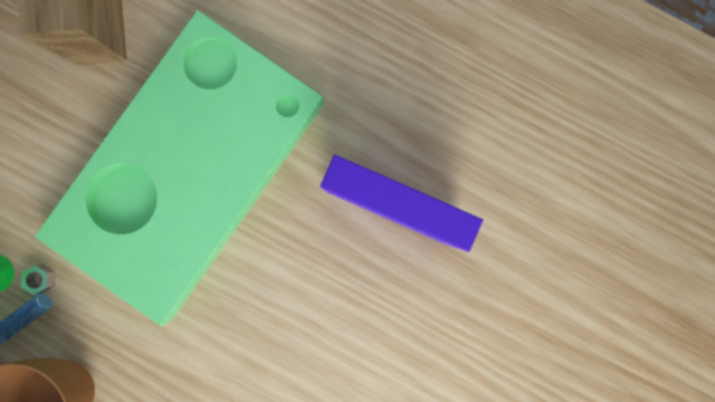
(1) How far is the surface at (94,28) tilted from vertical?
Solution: About 0 degrees
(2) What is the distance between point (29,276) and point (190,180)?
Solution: About 12 centimeters
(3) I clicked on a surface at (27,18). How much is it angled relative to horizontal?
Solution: About 0 degrees
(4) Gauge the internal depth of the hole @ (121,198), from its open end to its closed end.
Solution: About 1 centimeter
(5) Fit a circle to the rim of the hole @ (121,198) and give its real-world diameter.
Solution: About 4 centimeters
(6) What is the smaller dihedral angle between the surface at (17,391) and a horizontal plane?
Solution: About 69 degrees
